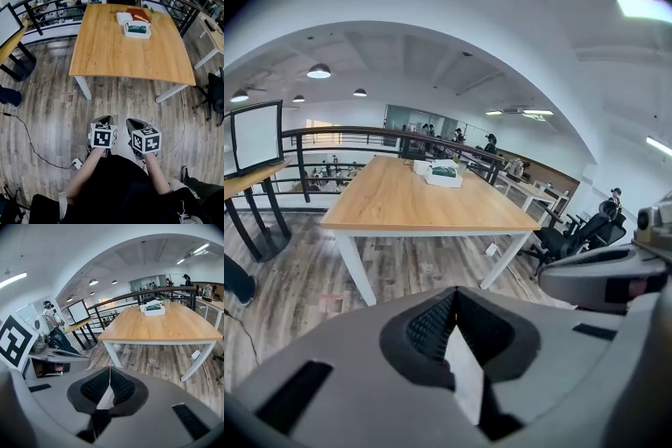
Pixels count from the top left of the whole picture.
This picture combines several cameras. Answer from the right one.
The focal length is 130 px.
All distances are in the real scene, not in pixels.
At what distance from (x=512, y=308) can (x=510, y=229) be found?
0.586 m

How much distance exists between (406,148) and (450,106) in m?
5.571

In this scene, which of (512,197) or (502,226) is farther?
(512,197)

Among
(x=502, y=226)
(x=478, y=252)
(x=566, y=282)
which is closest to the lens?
(x=566, y=282)

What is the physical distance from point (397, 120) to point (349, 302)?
6773 mm

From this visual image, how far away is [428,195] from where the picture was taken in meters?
0.612

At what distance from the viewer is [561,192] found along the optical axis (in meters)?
3.742

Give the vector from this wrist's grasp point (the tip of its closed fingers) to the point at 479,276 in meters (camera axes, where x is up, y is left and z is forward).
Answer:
(-0.469, -0.293, 1.106)

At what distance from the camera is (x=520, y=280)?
4.167 feet

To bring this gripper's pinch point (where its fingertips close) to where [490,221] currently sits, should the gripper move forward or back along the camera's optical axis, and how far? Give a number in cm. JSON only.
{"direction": "forward", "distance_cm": 45.9}

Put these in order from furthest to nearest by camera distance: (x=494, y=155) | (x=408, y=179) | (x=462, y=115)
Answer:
(x=462, y=115) → (x=494, y=155) → (x=408, y=179)

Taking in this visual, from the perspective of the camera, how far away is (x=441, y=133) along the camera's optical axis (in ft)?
17.527

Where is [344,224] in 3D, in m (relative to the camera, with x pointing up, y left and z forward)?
(-0.002, 0.308, 0.339)

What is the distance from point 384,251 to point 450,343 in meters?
0.937

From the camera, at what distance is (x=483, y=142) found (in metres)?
5.511

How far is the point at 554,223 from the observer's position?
1155 mm

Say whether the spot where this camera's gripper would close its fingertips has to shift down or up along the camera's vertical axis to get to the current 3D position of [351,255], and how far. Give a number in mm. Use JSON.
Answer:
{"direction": "down", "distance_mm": 72}

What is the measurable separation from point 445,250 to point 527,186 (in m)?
1.606

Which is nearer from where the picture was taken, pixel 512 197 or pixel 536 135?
pixel 512 197

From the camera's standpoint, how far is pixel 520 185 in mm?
1758

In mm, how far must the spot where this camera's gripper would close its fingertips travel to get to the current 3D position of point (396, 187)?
600

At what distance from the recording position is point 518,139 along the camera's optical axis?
4.884 meters

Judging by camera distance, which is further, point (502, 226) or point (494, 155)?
point (494, 155)

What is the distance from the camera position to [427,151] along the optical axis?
5.423 metres

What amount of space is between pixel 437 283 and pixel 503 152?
21.438 feet

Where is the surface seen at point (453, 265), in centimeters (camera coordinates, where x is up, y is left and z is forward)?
(-40.9, -5.3, 126.0)

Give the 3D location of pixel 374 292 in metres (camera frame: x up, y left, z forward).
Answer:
(-0.508, 0.552, 0.853)
